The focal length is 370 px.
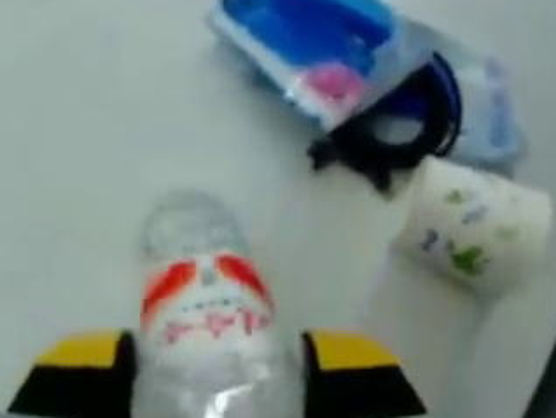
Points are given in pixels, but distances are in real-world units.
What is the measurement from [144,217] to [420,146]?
187 mm

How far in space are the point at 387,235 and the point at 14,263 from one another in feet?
0.80

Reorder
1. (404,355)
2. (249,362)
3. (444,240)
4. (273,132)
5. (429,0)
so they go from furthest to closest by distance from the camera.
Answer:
1. (429,0)
2. (273,132)
3. (404,355)
4. (444,240)
5. (249,362)

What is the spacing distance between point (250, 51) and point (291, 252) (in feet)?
0.41

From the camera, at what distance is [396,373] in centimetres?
8.6

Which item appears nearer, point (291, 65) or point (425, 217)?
point (425, 217)

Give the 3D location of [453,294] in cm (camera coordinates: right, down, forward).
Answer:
(11.8, 5.7, 22.4)

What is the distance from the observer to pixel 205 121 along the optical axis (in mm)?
246

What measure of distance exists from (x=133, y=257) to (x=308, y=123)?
0.15m

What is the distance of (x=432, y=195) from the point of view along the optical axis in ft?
0.60

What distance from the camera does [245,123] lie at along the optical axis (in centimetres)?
24.9

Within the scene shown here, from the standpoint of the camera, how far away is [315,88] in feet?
0.67

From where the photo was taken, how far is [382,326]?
214mm

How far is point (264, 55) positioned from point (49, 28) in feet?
0.71

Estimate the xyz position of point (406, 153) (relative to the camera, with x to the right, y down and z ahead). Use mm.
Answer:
(86, -35, 234)

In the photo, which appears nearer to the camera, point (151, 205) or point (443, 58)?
point (151, 205)

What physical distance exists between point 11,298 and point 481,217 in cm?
28.4

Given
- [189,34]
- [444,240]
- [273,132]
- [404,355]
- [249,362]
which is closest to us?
[249,362]

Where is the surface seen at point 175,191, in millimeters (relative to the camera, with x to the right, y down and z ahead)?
(-64, -11, 228)

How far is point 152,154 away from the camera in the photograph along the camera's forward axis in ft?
0.77

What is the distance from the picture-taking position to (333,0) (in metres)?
0.19

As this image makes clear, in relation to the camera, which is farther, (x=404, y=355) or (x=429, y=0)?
(x=429, y=0)

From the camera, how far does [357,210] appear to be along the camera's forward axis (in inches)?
9.28
